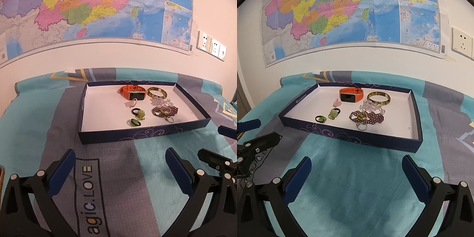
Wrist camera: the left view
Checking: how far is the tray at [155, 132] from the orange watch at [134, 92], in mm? 124 mm
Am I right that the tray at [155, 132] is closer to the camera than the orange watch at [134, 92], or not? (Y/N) Y
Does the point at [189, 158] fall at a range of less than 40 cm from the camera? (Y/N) Y
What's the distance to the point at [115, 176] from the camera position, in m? 0.147 m
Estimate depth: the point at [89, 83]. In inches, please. 11.9 in
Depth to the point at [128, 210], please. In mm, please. 109 mm
